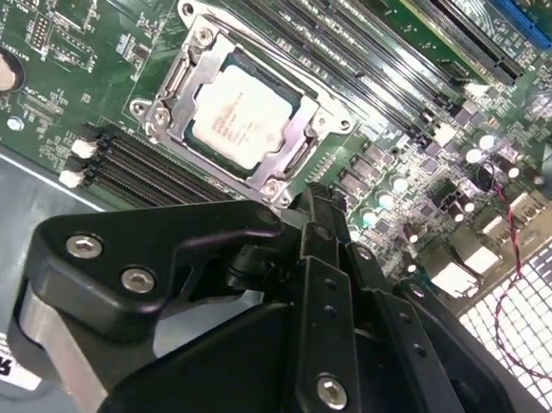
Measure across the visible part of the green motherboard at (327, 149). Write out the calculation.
Real size ~ 29.8 cm
Edge pixels: (11, 149), (546, 149)
Apparent size = 546 - 11 = 535 px
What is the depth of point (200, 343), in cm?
6.8
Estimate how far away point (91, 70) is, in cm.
19.0
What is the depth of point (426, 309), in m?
0.108
